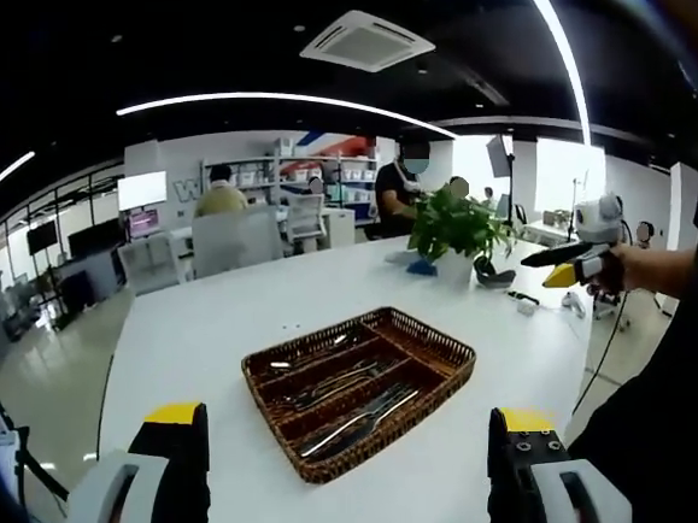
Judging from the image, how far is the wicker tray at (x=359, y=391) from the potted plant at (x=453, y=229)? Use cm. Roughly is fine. Best guess: 59 centimeters.
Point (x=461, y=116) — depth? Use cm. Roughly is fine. I'd estimate 409 centimeters.
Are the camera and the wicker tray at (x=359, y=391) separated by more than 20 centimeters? yes
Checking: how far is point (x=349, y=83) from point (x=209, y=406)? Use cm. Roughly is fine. About 426 centimeters, straight-line.
